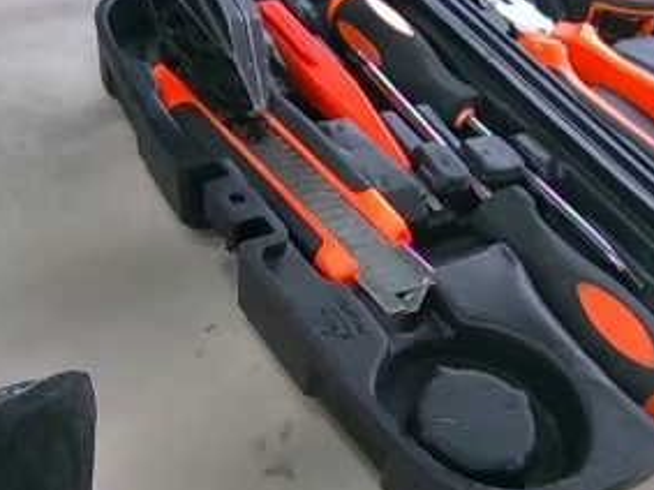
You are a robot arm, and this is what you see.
Q1. Which sits closer to the camera, the spot at (153,5) or the round pocket at (479,424), in this frame? Use a full sentence.
A1. Depth-wise, of the spot at (153,5) and the round pocket at (479,424), the nearer is the round pocket at (479,424).

Q2. I want to know how far the spot at (514,227) is from the camera. Use a full sentence.
A2. The picture puts the spot at (514,227) at a depth of 28.8 cm.

Q3. Depth estimate for the spot at (546,273), please. Use a full sentence.
A3. The distance between the lens and the spot at (546,273) is 27.6 cm.

Q4. Guess how far the spot at (424,435) is from the lens. Use a full sentence.
A4. Looking through the camera, the spot at (424,435) is about 23.2 cm away.

Q5. Tell me the distance between the round pocket at (479,424) and the spot at (546,273). Use a full sentence.
A5. A string stretched from the round pocket at (479,424) to the spot at (546,273) would measure 6.1 cm.

Q6. Range to the spot at (407,405)? Use a full sentence.
A6. The picture puts the spot at (407,405) at a depth of 23.9 cm.

